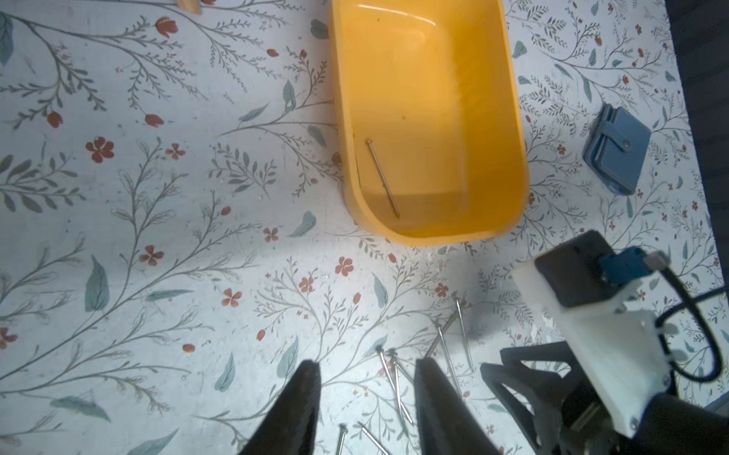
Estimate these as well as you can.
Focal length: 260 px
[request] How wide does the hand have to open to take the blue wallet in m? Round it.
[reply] It's about 0.09 meters across.
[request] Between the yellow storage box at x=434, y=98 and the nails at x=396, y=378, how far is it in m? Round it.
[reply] The distance is about 0.27 meters.
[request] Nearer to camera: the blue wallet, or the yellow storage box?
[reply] The yellow storage box is closest.
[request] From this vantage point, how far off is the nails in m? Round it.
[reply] It's about 0.23 meters away.
